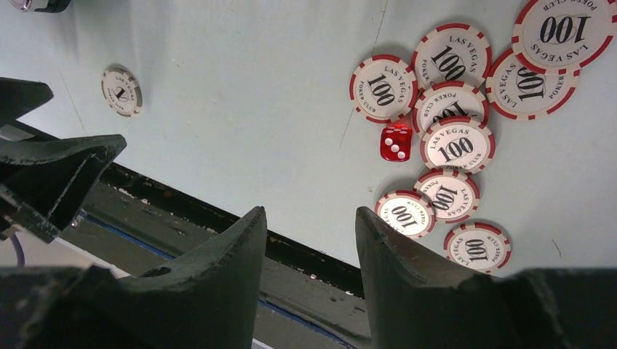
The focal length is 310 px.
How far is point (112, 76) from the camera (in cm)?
25.5
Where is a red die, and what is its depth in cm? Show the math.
Location: (396, 142)
Edges: (393, 161), (398, 122)
Apparent size = sqrt((398 - 393)**2 + (161 - 122)**2) = 39 px
Actual size ~ 2.5 cm
Depth = focal length * actual size / apparent size = 310 * 2.5 / 39 = 19.9 cm
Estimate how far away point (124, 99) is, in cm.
26.1
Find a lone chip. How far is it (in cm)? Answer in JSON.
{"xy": [121, 91], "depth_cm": 25.9}
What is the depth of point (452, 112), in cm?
17.4
